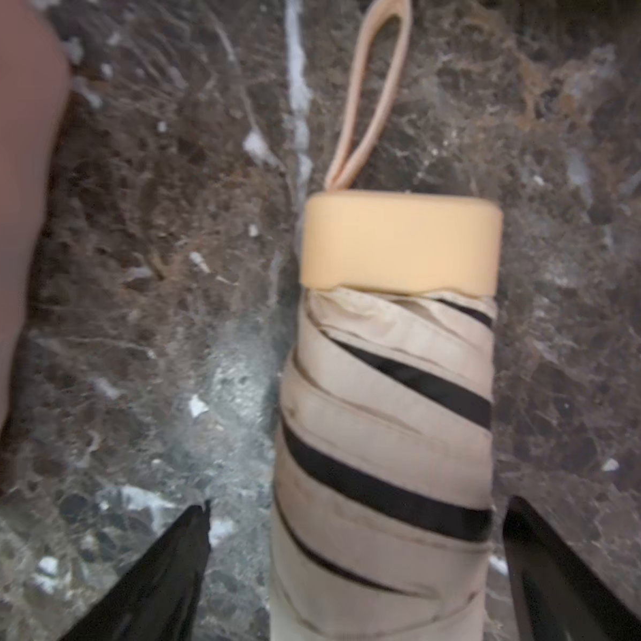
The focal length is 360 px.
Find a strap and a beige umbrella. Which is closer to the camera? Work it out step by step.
Strap: pixel (337, 179), depth ≈ 11.2 cm
Beige umbrella: pixel (368, 234), depth ≈ 8.0 cm
Compare the depths: 8.0 < 11.2
Answer: beige umbrella
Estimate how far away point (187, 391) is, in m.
0.13
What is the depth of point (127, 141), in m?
0.11
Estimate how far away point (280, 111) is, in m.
0.11
